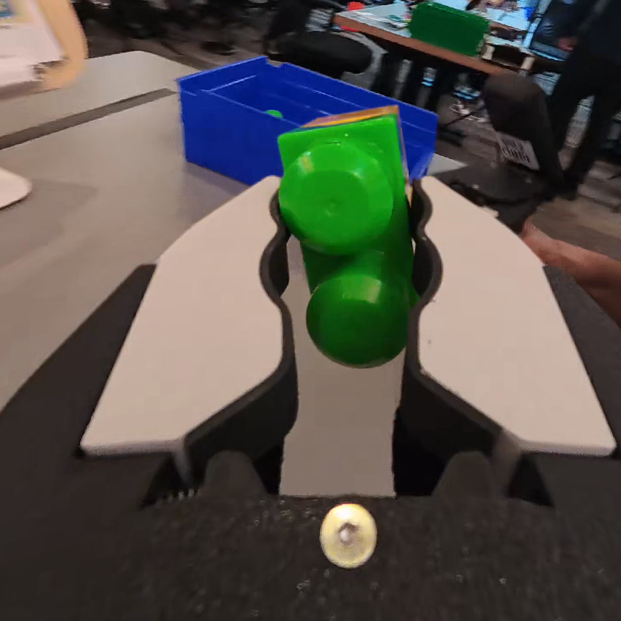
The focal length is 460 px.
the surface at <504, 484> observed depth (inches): 3
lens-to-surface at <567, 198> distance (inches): 98
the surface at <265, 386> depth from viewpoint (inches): 3
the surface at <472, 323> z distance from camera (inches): 3
